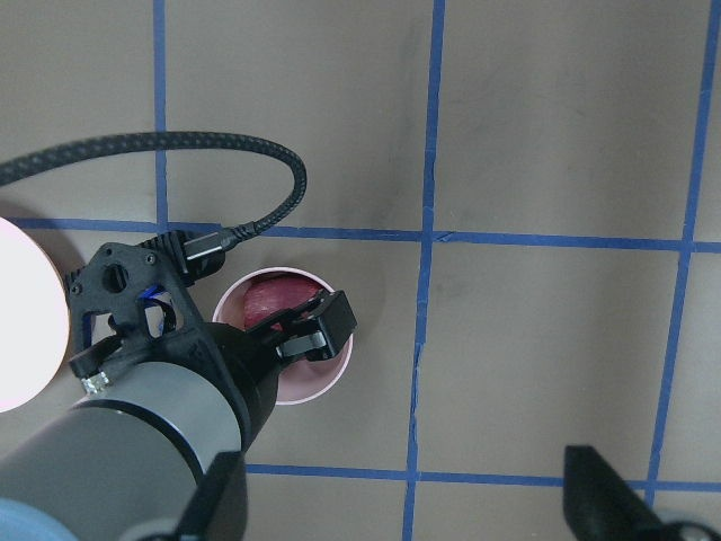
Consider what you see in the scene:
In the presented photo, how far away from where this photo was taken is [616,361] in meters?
0.493

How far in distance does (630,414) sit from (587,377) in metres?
0.058

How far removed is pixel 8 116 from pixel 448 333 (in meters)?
0.447

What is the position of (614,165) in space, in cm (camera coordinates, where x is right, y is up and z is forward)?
(22.5, 9.6, 46.4)

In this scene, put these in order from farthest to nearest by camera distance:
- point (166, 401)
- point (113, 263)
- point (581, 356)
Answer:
point (581, 356) → point (113, 263) → point (166, 401)

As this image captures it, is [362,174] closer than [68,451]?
No

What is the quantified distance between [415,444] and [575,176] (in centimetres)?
29.3

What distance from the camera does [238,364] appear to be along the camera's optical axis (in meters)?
0.263

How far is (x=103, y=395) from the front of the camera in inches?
8.19

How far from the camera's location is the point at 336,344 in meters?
0.314

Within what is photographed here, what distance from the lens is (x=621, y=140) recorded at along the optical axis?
0.461 m

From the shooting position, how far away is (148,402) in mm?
206

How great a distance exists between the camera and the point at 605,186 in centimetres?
46.7

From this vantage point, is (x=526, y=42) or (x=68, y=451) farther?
(x=526, y=42)

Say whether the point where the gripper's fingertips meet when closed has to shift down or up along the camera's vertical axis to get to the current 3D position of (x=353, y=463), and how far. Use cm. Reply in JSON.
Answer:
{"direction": "down", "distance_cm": 13.1}

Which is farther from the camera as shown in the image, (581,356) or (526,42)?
(581,356)

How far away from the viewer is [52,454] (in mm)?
165

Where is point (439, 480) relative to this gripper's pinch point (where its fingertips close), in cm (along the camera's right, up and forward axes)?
(6.5, -14.8, 35.6)

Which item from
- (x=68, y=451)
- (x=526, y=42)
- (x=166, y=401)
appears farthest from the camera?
(x=526, y=42)

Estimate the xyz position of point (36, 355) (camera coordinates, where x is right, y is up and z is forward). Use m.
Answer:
(-0.310, -0.079, 0.496)

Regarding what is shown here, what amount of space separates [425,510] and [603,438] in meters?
0.188

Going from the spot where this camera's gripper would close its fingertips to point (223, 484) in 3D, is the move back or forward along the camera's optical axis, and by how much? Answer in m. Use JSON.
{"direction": "back", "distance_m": 0.035}

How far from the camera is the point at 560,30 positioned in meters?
0.447

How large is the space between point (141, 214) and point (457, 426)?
1.179 ft

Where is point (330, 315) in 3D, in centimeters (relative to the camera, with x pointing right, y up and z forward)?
(-1.9, -2.6, 32.4)

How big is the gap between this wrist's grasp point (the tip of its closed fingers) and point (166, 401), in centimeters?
10.5

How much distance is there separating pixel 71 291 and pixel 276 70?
276mm
